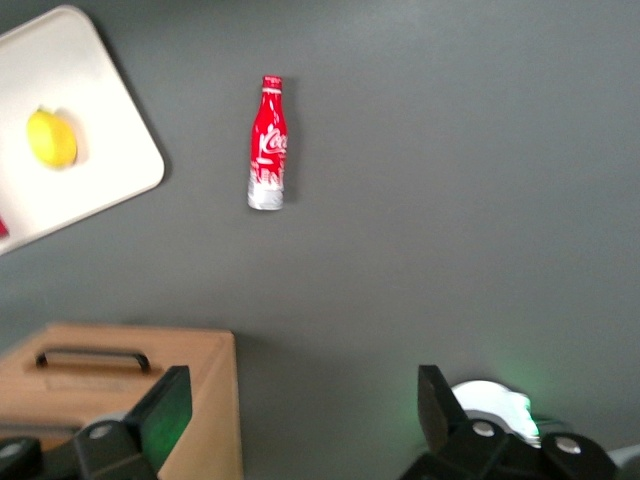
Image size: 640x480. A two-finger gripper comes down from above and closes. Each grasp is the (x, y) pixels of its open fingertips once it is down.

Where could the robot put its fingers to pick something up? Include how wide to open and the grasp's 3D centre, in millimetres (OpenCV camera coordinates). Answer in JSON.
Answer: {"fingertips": [[247, 141], [294, 146]], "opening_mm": 69, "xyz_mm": [-78, -141, 560]}

